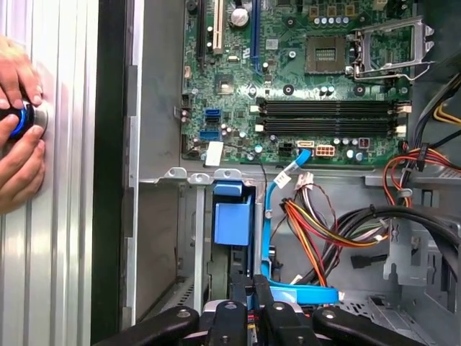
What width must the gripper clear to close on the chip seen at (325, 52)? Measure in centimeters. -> 4.0
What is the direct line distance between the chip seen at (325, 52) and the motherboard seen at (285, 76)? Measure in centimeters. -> 4.9
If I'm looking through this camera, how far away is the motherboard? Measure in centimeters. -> 31.3
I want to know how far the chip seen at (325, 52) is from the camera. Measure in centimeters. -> 30.6
